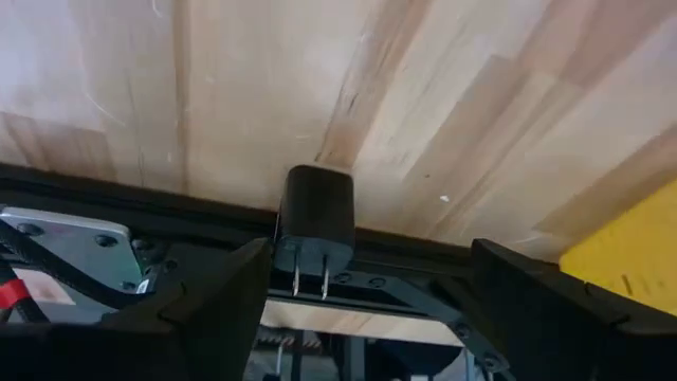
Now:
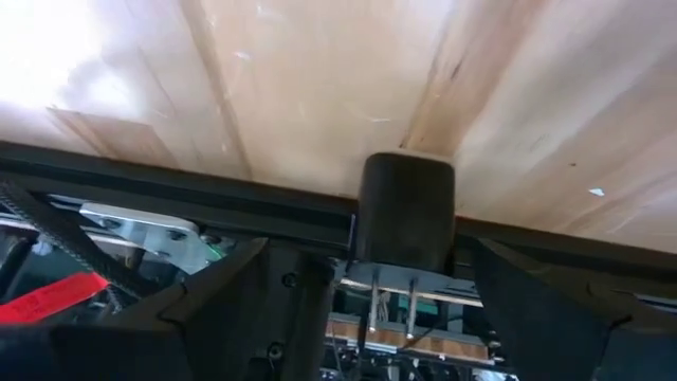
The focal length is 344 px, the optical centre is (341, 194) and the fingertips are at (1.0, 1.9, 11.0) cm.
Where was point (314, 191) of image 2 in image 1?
[240, 202]
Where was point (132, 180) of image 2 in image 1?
[63, 189]
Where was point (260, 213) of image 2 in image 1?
[191, 221]
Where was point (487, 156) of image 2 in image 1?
[373, 168]
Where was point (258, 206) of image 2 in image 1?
[190, 215]
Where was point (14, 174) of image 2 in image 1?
out of view
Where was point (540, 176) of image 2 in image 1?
[408, 186]
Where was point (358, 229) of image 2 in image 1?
[282, 224]
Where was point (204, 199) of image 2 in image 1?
[138, 206]
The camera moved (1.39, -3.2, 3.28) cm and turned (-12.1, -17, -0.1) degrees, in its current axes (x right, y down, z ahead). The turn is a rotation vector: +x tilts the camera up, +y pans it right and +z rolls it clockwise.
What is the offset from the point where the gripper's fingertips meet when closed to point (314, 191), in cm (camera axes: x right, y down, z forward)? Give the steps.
Same point in image 1: (240, 202)
Lens distortion: small
Without the rotation = (240, 202) rotated by (12.1, 17, 0.1) degrees = (344, 129)
Parallax in y = 129 - 191 = -62 px
Pixels from centre = 129 - 194 = -65 px
Depth = (focal length · move down - pixels from centre · move ahead) / parallax = (344 · (-3.2) - (-65) · 3.28) / (-62) = (-1100.8 - (-213.2)) / (-62) = -887.6 / (-62) = 14.3 cm
Right of the camera = (x - centre x) · depth / focal length = (314 - 341) · 14.3 / 344 = -1.1 cm
Down from the camera = (y - centre y) · depth / focal length = (191 - 194) · 14.3 / 344 = -0.1 cm
Offset = (right, down, depth) - fingertips = (-1.1, -0.1, 14.3) - (1.0, 1.9, 11.0) = (-2.1, -2.0, 3.3) cm
Would the fingertips close on that exact spot? no
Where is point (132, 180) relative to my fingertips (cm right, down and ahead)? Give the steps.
Same point in image 1: (63, 189)
Lens distortion: small
Without the rotation = (63, 189) rotated by (12.1, 17, 0.1) degrees = (198, 121)
Parallax in x = 198 - 132 = 66 px
Pixels from centre = 198 - 341 = -143 px
Depth = (focal length · move right - pixels from centre · move ahead) / parallax = (344 · 1.39 - (-143) · 3.28) / 66 = (478.16 - (-469.04)) / 66 = 947.2 / 66 = 14.4 cm
Right of the camera = (x - centre x) · depth / focal length = (132 - 341) · 14.4 / 344 = -8.7 cm
Down from the camera = (y - centre y) · depth / focal length = (180 - 194) · 14.4 / 344 = -0.6 cm
Offset = (right, down, depth) - fingertips = (-8.7, -0.6, 14.4) - (1.0, 1.9, 11.0) = (-9.7, -2.5, 3.4) cm
Would the fingertips close on that exact spot? no
